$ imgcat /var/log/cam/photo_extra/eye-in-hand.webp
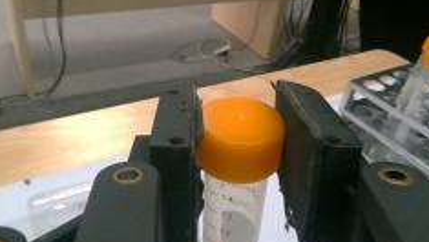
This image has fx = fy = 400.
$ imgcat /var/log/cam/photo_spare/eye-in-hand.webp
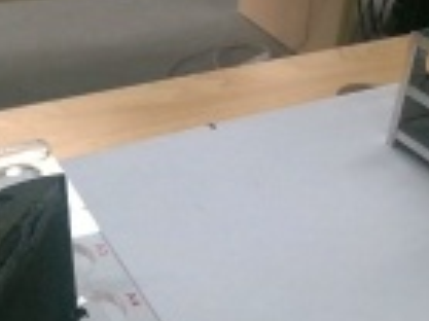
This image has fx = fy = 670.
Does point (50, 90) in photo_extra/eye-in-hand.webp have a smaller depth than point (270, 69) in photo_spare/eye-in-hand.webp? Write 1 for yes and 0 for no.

0

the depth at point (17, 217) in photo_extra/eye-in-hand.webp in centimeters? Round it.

30 cm

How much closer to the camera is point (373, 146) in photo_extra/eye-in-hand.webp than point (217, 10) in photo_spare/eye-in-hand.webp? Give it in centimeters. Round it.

205 cm

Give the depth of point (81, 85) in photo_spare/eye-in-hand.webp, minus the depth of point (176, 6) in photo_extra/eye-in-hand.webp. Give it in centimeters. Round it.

30 cm

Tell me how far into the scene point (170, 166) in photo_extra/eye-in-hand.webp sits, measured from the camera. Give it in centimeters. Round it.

8 cm

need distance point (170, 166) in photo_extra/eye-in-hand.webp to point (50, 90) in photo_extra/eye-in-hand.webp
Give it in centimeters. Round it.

166 cm

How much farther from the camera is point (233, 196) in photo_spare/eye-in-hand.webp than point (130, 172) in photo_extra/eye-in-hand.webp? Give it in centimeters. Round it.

29 cm

